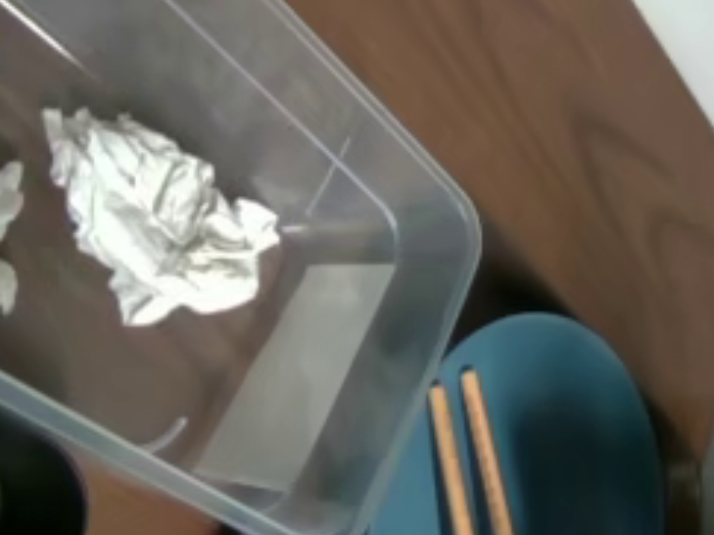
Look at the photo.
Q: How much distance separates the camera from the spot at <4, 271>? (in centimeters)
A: 31 cm
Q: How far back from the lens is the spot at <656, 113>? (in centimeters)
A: 59 cm
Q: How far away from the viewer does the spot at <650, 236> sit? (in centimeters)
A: 58 cm
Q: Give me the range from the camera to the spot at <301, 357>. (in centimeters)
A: 35 cm
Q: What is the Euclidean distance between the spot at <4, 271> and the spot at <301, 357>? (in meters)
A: 0.10 m
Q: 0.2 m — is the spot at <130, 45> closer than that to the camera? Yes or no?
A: no
